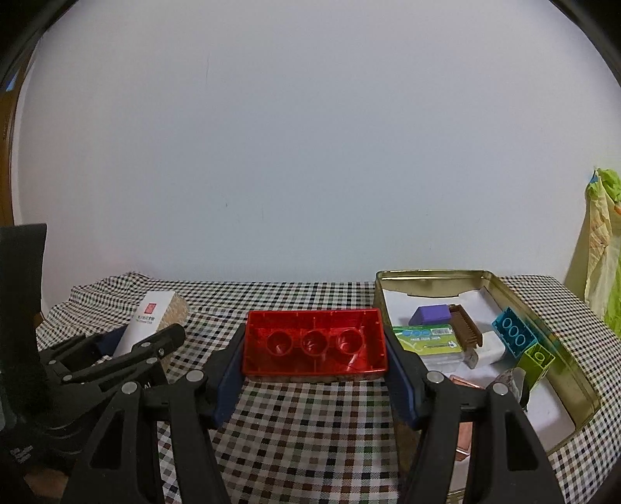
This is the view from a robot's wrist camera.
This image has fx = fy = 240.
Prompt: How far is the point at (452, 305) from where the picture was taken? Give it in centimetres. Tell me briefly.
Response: The point at (452, 305) has a depth from the camera of 27.1 centimetres.

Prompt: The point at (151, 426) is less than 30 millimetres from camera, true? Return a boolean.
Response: False

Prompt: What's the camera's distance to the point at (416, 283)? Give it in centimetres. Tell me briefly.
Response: The estimated depth of the point at (416, 283) from the camera is 32.2 centimetres.

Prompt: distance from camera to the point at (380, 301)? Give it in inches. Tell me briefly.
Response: The camera is separated from the point at (380, 301) by 10.4 inches.

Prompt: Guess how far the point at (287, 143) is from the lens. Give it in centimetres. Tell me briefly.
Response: From the viewpoint of this photo, the point at (287, 143) is 33.4 centimetres away.

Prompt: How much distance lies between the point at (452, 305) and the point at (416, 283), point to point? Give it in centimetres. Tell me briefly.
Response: The point at (452, 305) and the point at (416, 283) are 6.6 centimetres apart.

